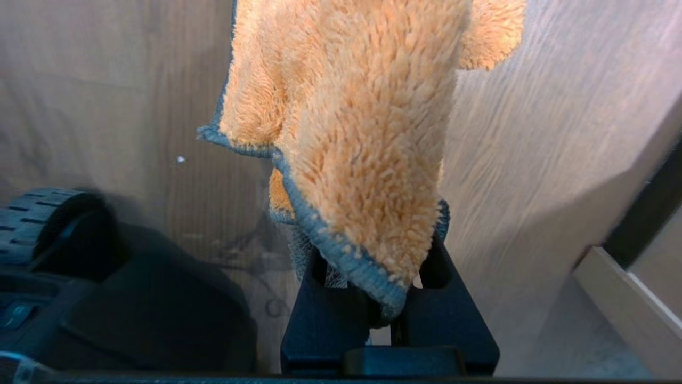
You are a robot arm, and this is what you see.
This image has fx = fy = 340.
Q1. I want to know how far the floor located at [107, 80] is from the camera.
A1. 39.1 cm

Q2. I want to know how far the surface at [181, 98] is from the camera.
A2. 40.0 cm

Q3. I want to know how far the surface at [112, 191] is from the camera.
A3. 46.2 cm

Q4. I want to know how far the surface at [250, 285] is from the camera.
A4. 54.2 cm

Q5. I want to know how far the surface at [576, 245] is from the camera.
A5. 50.2 cm

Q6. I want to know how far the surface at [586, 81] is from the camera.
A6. 38.5 cm

